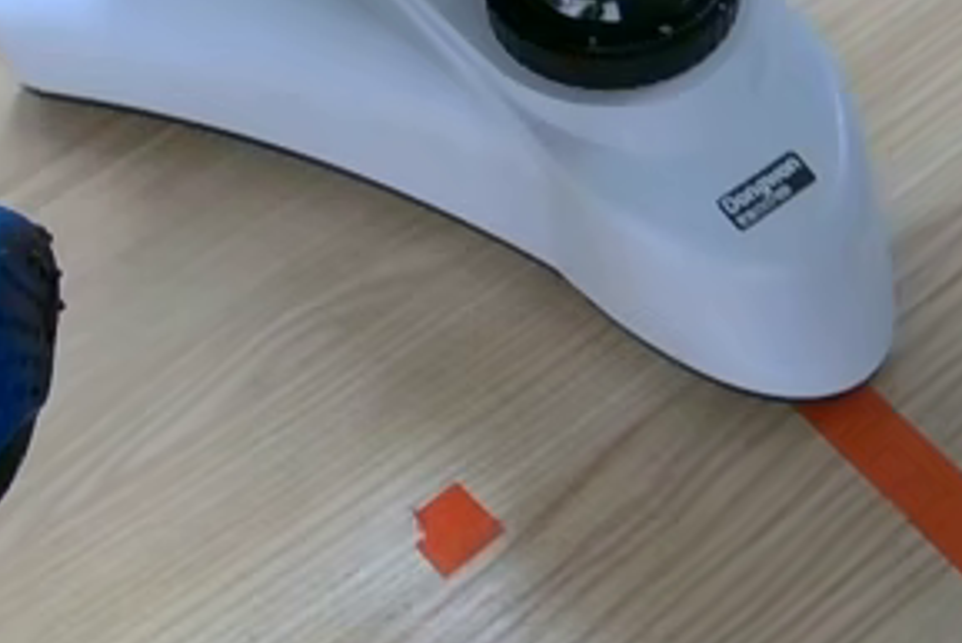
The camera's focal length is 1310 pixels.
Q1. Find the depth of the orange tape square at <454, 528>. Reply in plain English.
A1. The depth is 33.4 cm.

